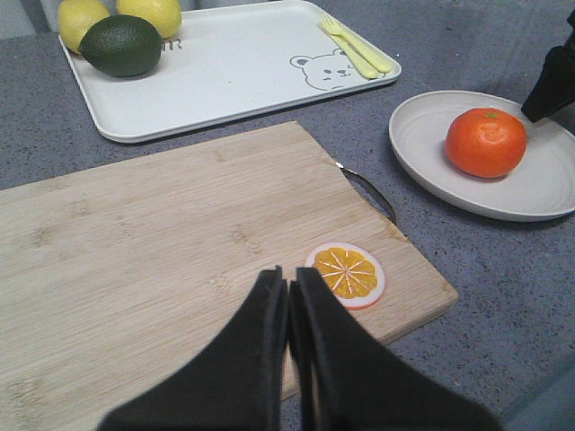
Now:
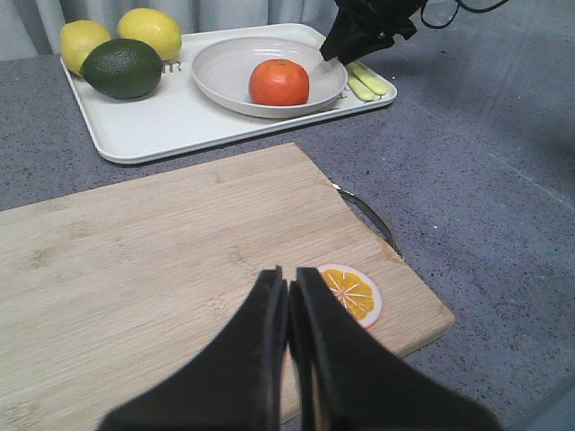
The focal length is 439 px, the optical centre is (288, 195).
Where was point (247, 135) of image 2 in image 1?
[249, 113]
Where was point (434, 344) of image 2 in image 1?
[437, 321]
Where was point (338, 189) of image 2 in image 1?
[341, 167]
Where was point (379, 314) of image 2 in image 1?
[382, 291]
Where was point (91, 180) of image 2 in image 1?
[91, 160]
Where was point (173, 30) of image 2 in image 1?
[173, 6]
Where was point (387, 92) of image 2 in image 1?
[391, 70]
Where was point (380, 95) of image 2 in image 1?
[384, 73]
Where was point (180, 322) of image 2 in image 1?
[183, 300]
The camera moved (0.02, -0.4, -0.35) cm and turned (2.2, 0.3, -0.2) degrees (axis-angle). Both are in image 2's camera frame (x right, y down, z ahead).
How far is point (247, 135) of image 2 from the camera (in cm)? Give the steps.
Same point in image 1: (249, 113)
Lens distortion: small
With the camera's turn undone = (249, 113) rotated by (-2.2, -0.3, 0.2) degrees = (247, 130)
Shift in y = 130 - 135 = -5 px, too small to triangulate
Depth by eye ≈ 47.7 cm
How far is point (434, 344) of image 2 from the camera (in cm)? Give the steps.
Same point in image 1: (437, 321)
Lens distortion: small
With the camera's turn undone = (437, 321) rotated by (-2.2, -0.3, 0.2) degrees = (436, 340)
Shift in y = 340 - 344 = -4 px, too small to triangulate
Depth by eye ≈ 31.6 cm
